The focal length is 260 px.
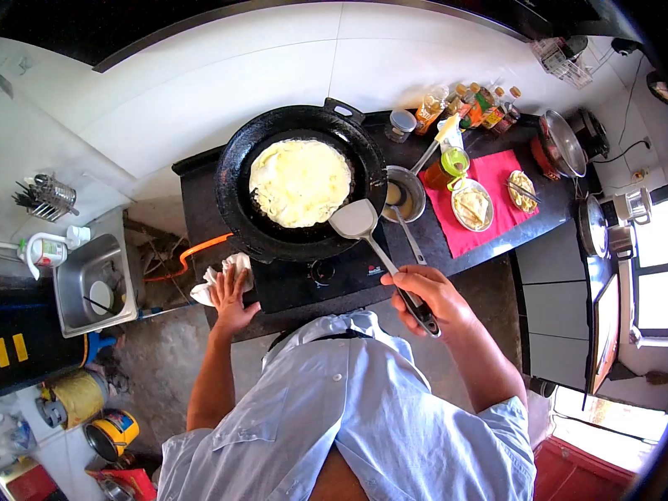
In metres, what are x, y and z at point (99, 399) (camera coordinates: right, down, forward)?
(-1.430, 0.929, 0.863)

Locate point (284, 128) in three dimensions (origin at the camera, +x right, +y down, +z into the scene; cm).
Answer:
(-11.2, -29.2, 55.5)

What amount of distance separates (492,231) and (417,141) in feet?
1.317

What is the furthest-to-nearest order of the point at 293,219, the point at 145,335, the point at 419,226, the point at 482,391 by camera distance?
1. the point at 145,335
2. the point at 419,226
3. the point at 293,219
4. the point at 482,391

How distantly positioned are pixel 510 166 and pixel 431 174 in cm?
43.7

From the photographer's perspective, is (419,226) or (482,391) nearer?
(482,391)

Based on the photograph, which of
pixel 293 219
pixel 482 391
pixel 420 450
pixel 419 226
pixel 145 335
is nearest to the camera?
pixel 420 450

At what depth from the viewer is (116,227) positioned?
2.069 feet

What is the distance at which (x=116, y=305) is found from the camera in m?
0.731

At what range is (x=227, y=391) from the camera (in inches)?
16.95

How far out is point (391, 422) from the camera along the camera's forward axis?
217 mm

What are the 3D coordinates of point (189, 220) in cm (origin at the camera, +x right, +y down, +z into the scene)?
(-41.2, -8.8, 65.3)

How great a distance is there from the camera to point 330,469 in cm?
16.7

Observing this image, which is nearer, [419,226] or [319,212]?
[319,212]

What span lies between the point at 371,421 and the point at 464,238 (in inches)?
26.44

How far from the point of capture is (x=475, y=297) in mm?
1592

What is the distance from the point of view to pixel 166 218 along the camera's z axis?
2.943ft

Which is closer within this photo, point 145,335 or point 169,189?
point 169,189

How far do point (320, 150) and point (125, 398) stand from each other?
1901 millimetres

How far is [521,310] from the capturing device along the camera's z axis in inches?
59.96

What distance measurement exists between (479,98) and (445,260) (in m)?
0.543

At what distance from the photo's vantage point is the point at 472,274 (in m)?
1.604

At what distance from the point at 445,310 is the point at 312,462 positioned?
0.238m
